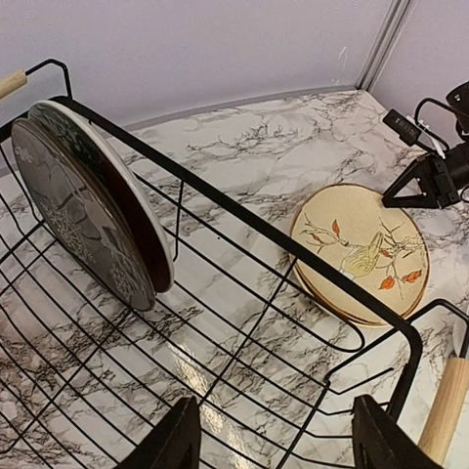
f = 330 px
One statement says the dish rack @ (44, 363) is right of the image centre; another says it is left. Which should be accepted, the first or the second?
the second
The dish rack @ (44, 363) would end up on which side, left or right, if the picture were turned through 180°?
right
